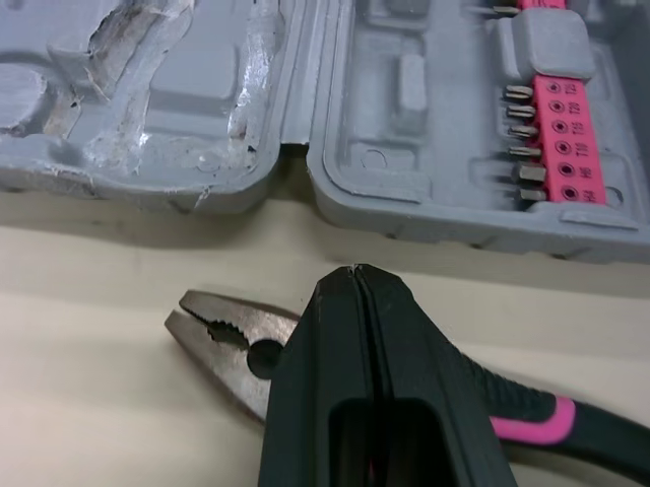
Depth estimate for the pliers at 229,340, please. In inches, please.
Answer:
In this image, the depth of the pliers at 229,340 is roughly 3.8 in.
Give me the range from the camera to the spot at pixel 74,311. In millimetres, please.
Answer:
Along the camera's viewing axis, the spot at pixel 74,311 is 107 mm out.
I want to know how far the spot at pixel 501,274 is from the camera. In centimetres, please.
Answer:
The range from the camera to the spot at pixel 501,274 is 11.1 cm.
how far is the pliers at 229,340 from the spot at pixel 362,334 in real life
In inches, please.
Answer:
The spot at pixel 362,334 and the pliers at 229,340 sit about 1.7 in from each other.
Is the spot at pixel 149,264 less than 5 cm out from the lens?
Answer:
no
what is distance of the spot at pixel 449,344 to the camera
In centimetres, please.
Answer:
In this image, the depth of the spot at pixel 449,344 is roughly 6.7 cm.
